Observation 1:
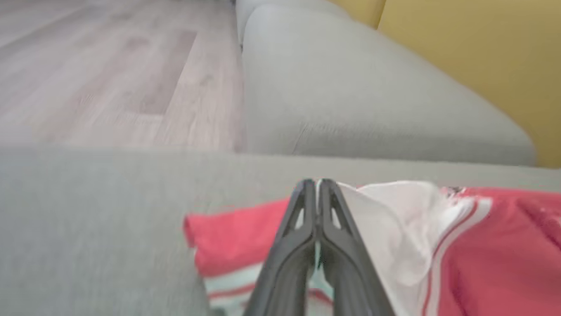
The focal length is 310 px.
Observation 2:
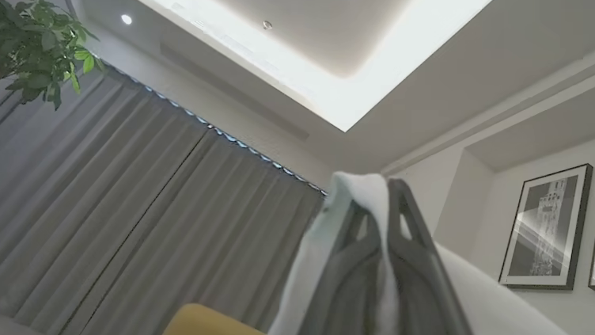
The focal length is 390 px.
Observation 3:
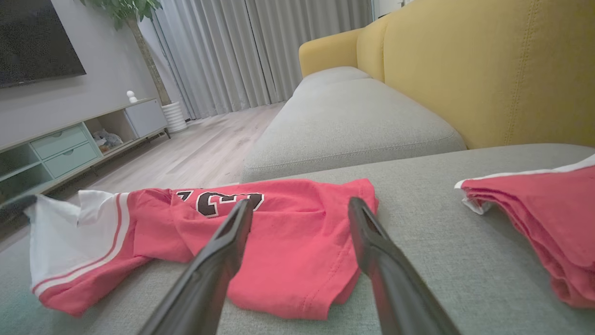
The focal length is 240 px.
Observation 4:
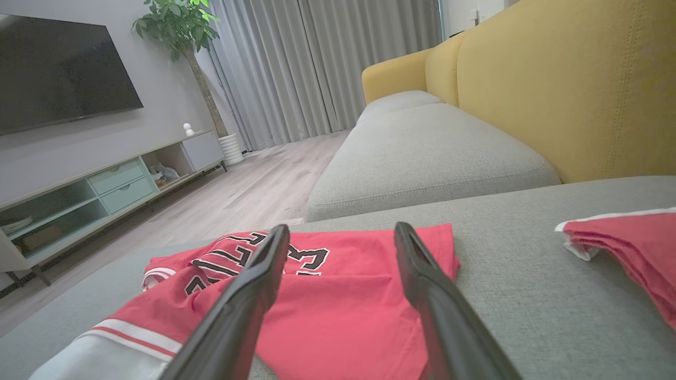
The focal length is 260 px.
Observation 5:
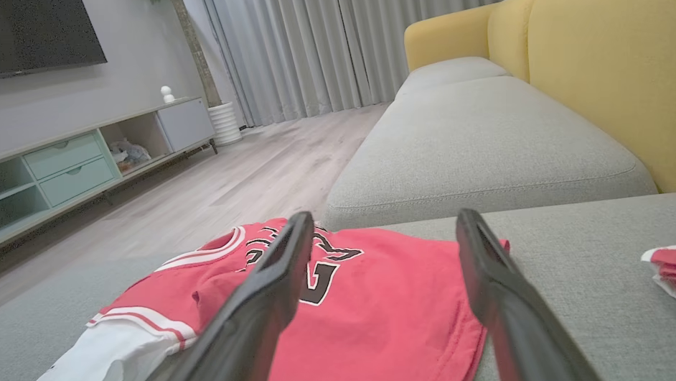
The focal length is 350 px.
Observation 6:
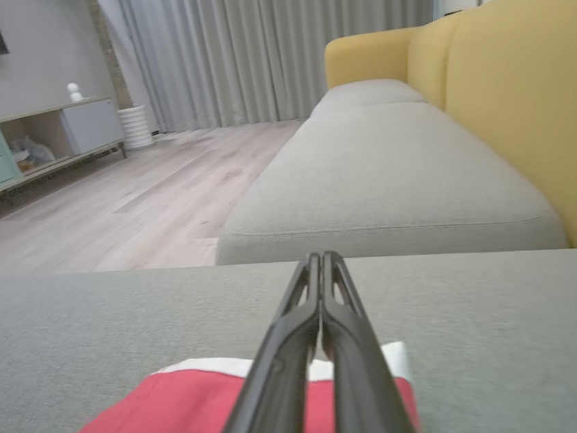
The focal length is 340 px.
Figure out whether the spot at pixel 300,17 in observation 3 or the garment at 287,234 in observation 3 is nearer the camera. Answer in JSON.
{"estimate": "garment at 287,234 in observation 3"}

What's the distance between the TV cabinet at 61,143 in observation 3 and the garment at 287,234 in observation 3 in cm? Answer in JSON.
{"estimate_cm": 232.1}

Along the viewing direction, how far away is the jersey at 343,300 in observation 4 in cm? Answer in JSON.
{"estimate_cm": 24.0}

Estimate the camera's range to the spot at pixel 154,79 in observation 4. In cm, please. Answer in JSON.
{"estimate_cm": 258.0}

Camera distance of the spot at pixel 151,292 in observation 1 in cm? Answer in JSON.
{"estimate_cm": 17.1}

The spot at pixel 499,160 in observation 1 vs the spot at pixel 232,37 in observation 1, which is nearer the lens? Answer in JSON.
{"estimate": "spot at pixel 499,160 in observation 1"}

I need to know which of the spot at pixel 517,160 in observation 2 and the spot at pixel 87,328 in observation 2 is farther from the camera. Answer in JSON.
{"estimate": "spot at pixel 87,328 in observation 2"}

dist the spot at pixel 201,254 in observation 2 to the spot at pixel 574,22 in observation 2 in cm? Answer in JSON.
{"estimate_cm": 319.1}

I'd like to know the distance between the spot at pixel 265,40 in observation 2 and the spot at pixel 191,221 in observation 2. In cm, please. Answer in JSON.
{"estimate_cm": 166.8}

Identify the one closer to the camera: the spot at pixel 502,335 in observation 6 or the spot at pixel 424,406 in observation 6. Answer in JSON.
{"estimate": "spot at pixel 424,406 in observation 6"}

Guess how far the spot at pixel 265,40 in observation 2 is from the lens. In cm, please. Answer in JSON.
{"estimate_cm": 297.5}

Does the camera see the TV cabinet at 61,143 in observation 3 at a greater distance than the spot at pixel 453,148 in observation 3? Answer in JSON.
{"estimate": true}

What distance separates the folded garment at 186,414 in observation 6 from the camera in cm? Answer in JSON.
{"estimate_cm": 17.7}

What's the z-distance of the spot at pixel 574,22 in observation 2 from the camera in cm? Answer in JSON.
{"estimate_cm": 152.5}

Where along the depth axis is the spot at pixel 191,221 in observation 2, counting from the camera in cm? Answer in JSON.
{"estimate_cm": 358.9}

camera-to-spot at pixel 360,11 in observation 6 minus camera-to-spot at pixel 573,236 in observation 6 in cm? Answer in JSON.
{"estimate_cm": 256.4}

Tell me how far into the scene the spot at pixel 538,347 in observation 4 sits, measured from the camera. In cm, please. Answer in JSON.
{"estimate_cm": 17.4}

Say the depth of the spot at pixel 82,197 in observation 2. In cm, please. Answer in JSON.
{"estimate_cm": 342.3}

